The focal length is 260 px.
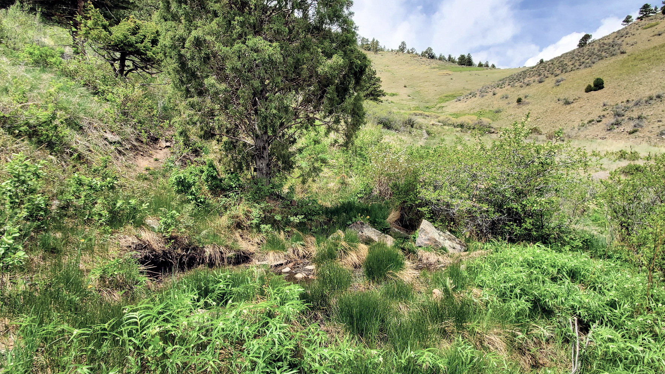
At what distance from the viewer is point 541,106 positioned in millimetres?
36857

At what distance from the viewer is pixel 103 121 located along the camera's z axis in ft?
20.9

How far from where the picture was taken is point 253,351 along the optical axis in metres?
1.91

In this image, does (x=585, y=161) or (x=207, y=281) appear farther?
(x=585, y=161)

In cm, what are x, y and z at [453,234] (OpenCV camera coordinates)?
(266, 103, 559)

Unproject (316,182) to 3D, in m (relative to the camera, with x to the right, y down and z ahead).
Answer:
(-0.47, -0.16, 7.99)

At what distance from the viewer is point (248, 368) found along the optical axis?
188 centimetres

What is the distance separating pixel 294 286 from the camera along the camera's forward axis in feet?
9.17

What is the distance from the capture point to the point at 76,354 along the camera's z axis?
1.90m

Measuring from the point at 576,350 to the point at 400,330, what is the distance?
1.69 metres

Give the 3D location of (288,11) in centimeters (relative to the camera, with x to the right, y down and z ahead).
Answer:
(-81, -331, 487)

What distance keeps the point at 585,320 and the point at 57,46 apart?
48.2 ft

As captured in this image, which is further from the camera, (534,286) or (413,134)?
(413,134)

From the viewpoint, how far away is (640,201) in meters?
4.41

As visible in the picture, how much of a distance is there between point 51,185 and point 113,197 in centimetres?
84

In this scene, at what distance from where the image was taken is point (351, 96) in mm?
5187

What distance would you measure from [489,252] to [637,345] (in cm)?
212

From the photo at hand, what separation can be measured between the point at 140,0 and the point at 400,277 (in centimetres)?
1426

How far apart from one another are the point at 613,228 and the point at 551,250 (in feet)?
7.00

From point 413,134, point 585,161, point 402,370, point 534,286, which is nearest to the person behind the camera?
point 402,370

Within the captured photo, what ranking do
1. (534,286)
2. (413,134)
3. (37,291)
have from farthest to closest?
(413,134) → (534,286) → (37,291)

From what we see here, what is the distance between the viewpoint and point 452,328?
2.73 metres

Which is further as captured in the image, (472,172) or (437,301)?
(472,172)
